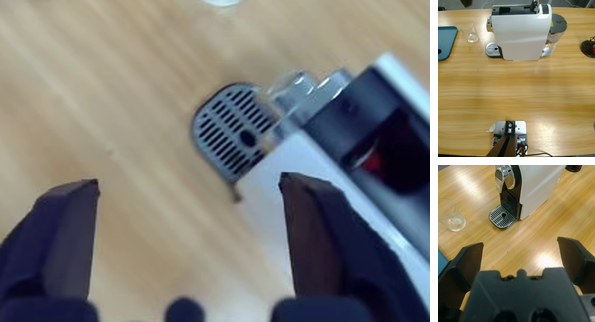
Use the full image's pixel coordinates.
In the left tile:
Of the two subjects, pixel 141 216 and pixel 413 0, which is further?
pixel 413 0

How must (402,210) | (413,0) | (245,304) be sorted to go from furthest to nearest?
(413,0), (245,304), (402,210)

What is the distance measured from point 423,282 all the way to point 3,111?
391 millimetres

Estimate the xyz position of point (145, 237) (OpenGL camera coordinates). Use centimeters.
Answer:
(-6.9, -7.6, -40.6)

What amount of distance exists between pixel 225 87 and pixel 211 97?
16mm

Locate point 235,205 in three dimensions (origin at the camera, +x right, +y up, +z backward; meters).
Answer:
(0.020, -0.044, -0.417)

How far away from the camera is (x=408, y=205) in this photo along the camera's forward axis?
0.20 m

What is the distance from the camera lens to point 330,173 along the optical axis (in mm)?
205

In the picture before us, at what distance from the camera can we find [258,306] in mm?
406

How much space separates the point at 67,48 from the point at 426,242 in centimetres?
36.7

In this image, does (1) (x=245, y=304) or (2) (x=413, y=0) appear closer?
(1) (x=245, y=304)

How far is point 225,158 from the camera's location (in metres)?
0.40

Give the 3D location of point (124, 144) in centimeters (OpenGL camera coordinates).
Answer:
(-9.1, 1.6, -41.7)

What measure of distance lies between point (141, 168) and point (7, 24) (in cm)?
20.0

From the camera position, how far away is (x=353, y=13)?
1.478ft

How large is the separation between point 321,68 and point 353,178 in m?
0.26

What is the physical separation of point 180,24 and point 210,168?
0.15 m

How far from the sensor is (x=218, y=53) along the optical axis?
1.428 ft

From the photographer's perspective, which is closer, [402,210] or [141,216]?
[402,210]

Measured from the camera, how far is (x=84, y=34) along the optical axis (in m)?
0.43

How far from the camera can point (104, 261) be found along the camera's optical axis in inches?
15.75

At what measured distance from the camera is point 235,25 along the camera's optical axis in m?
0.44

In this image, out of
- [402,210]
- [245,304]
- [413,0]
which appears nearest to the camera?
[402,210]
